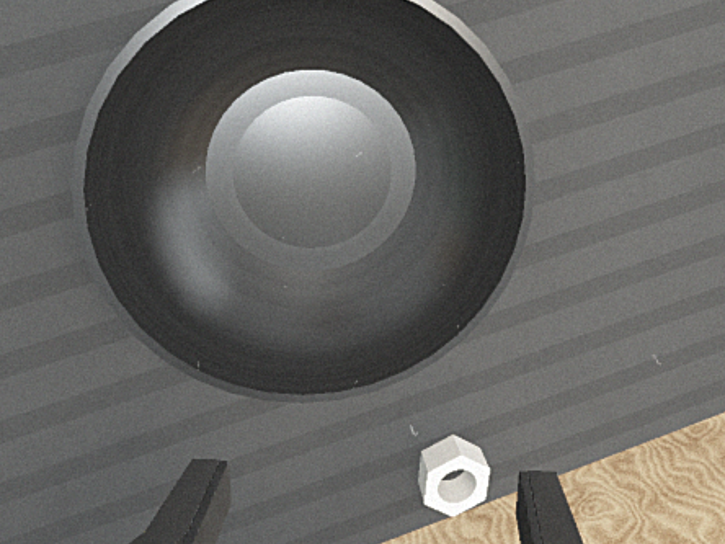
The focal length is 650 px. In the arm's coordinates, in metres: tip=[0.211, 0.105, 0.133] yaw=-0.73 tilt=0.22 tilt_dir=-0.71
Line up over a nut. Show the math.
Nut: pixel (458, 487)
Spot straight below the gripper: (346, 351)
Error right in the image ≈ 0.049 m
Error up in the image ≈ -0.081 m
Image right, in the arm's axes = (cos(yaw), sin(yaw)) = (cos(-0.73), sin(-0.73)) = (0.745, -0.667)
Image up, in the arm's axes = (-sin(yaw), cos(yaw)) = (0.667, 0.745)
Move = error right × image right + error up × image up = 0.049 × (0.745, -0.667) + (-0.081) × (0.667, 0.745) = (-0.018, -0.093) m
New position = tip + move = (0.211, 0.105) + (-0.018, -0.093) = (0.193, 0.012) m
Length of the move = √((-0.018)² + (-0.093)²) = 0.095 m
Lined up to begin with (within 0.02 m)? 0.095 ≥ 0.02, so no
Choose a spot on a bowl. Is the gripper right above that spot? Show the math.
Bowl: pixel (302, 183)
Spot straight below the gripper: (346, 351)
Error right in the image ≈ -0.012 m
Error up in the image ≈ 0.054 m
Image right, in the arm's axes = (cos(yaw), sin(yaw)) = (cos(-0.73), sin(-0.73)) = (0.745, -0.667)
Image up, in the arm's axes = (-sin(yaw), cos(yaw)) = (0.667, 0.745)
Move = error right × image right + error up × image up = -0.012 × (0.745, -0.667) + 0.054 × (0.667, 0.745) = (0.027, 0.048) m
New position = tip + move = (0.211, 0.105) + (0.027, 0.048) = (0.238, 0.153) m
Length of the move = √(0.027² + 0.048²) = 0.055 m
Lined up (within 0.02 m)? 0.055 ≥ 0.02, so no
